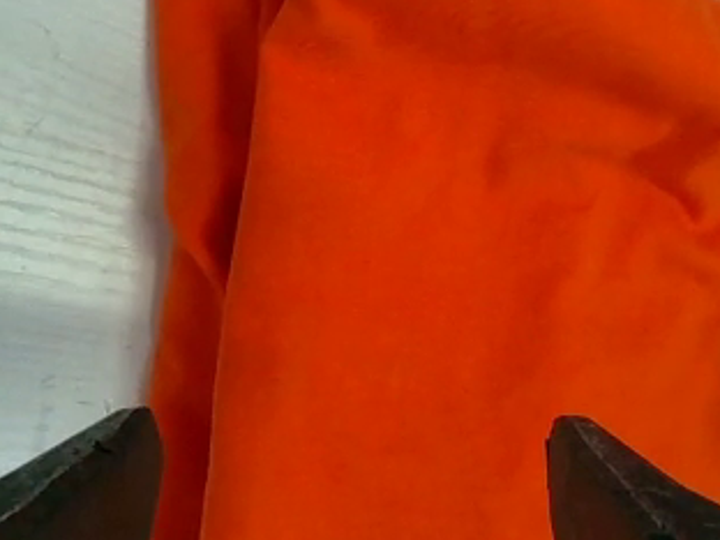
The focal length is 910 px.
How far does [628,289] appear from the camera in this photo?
0.876ft

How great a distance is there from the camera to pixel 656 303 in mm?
275

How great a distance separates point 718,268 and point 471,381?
4.26 inches

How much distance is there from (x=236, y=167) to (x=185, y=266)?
25mm

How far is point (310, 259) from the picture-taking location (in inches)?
7.93

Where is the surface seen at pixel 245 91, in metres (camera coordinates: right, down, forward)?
(-0.025, -0.039, 0.201)

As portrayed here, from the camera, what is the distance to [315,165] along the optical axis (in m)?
0.199

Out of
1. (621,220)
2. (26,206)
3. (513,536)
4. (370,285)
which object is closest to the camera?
(26,206)

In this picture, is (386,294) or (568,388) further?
(568,388)

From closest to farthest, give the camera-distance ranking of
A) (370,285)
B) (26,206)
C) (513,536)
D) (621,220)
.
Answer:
(26,206), (370,285), (513,536), (621,220)

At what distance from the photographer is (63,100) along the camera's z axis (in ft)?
0.630

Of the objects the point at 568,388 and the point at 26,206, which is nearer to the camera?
the point at 26,206

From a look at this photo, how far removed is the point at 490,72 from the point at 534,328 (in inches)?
2.80

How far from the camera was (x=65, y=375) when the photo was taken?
0.197m

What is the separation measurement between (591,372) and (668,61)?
8.9cm

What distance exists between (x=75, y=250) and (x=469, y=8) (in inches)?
3.90

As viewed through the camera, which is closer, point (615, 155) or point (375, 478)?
point (375, 478)

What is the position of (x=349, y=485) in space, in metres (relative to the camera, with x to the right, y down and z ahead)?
(-0.002, 0.051, 0.212)

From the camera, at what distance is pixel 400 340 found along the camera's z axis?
0.220 m

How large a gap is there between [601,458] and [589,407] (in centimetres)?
14.8

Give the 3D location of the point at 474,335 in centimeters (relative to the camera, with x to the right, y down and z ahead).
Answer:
(3.0, 1.7, 23.4)

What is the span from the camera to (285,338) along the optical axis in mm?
200

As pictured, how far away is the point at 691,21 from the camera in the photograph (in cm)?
22.5
